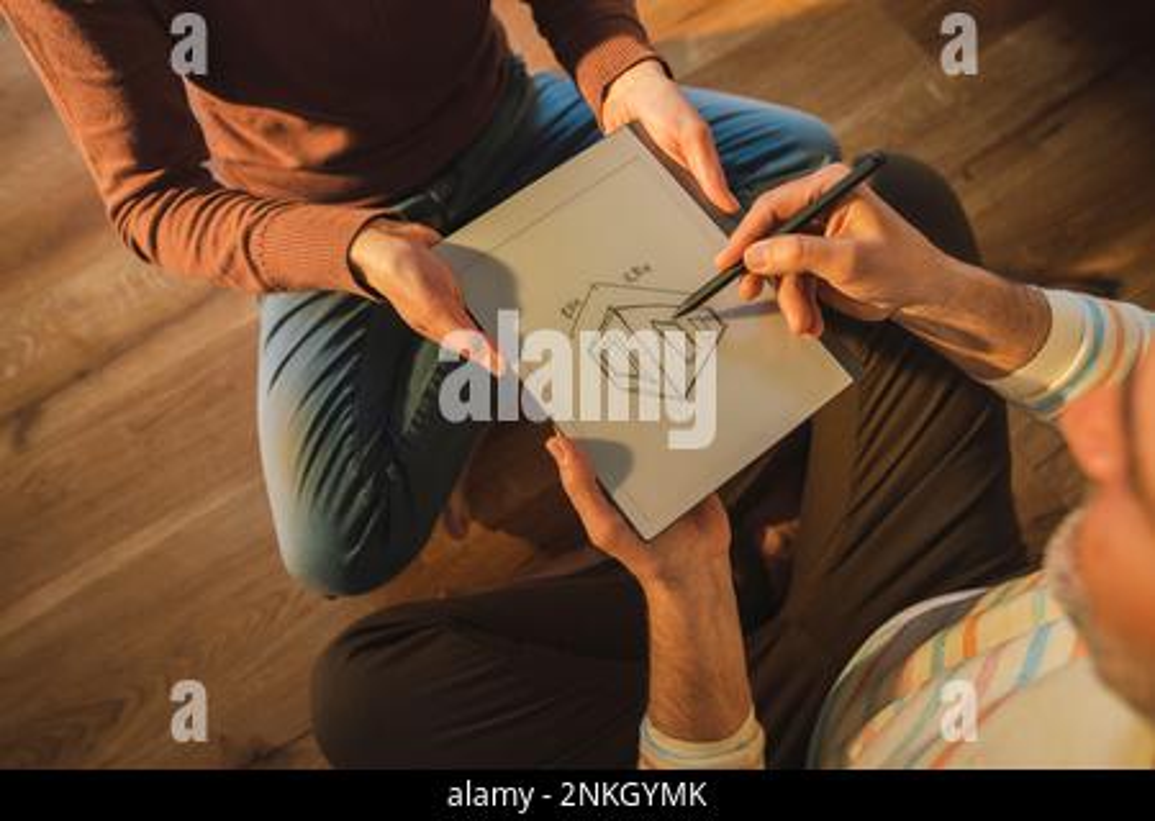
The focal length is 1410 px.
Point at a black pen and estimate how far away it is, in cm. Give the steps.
Location: (791, 227)
Edge pixels: (676, 316), (884, 155)
Apparent span = sqrt((884 - 676)**2 + (316 - 155)**2) = 263 px
Real span ~ 15.0 cm
Distance = focal length * real span / apparent span = 1410 * 15.0 / 263 = 80.4 cm
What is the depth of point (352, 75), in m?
0.91
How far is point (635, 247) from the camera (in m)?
0.85
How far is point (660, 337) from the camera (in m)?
0.83
